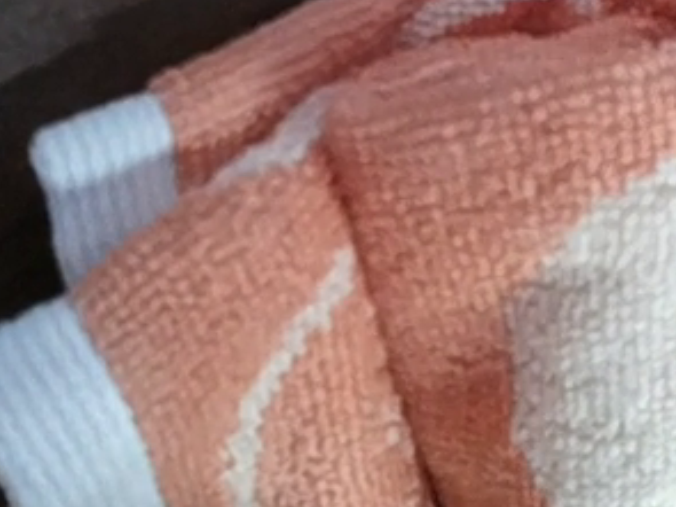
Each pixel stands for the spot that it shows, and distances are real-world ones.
* **the spot at (436, 409)–the spot at (592, 388) distance:** 0.017m
* **the spot at (85, 485) camera distance:** 0.067m
* **the spot at (159, 79) distance to camera:** 0.073m
* **the spot at (592, 388) distance from viewpoint:** 0.073m
* **the spot at (436, 409) depth value:** 0.080m
